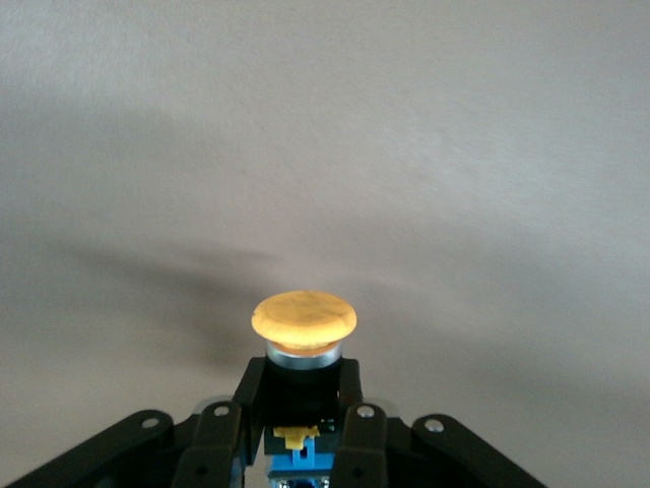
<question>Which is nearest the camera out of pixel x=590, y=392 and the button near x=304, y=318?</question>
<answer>the button near x=304, y=318</answer>
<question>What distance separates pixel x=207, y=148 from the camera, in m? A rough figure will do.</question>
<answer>approximately 0.21 metres</answer>
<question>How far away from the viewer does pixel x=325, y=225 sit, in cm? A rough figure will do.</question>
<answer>approximately 23 centimetres</answer>
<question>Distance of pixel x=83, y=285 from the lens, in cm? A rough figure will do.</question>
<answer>approximately 22 centimetres</answer>
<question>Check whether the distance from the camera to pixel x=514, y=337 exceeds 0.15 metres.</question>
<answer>yes</answer>
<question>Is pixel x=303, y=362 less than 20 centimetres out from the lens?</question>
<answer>yes</answer>
